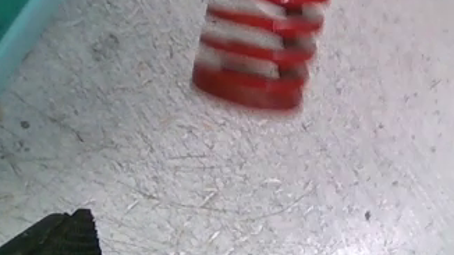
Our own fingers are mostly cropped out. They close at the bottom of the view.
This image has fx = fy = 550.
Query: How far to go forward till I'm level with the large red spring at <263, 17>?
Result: 4.9 cm or so.
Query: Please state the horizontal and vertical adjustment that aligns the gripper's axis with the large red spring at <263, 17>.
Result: Shift 0.7 cm to the left and 2.4 cm up.
